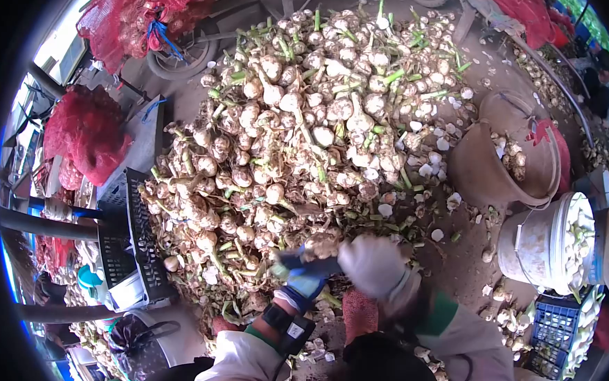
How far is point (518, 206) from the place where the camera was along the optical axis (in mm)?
445

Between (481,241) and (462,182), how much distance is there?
210mm

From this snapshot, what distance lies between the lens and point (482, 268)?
458mm

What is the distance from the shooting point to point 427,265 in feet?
1.670

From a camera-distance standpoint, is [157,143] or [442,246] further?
[157,143]

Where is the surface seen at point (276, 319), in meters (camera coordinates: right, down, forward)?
(-0.051, 0.207, 0.299)

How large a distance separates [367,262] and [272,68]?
17.03 inches

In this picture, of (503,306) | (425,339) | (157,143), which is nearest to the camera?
(425,339)

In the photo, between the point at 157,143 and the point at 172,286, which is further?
the point at 157,143

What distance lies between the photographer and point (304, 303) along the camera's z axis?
1.037 feet

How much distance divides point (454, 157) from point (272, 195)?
0.525 metres

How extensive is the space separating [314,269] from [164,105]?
98.2cm

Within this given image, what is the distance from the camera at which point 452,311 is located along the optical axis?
0.792 ft

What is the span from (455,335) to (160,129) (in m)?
1.101

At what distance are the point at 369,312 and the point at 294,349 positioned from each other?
0.288 meters

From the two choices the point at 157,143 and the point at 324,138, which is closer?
the point at 324,138

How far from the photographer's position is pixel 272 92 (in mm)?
429

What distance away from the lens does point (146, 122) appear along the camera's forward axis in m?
0.701

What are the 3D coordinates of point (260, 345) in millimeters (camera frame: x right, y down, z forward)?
(-76, 240, 265)

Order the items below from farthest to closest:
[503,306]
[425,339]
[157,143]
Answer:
[157,143] → [503,306] → [425,339]

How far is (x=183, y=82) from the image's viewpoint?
0.836 metres

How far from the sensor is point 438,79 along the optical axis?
57.5 centimetres

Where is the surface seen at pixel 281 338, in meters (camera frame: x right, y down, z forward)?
(-0.043, 0.236, 0.284)
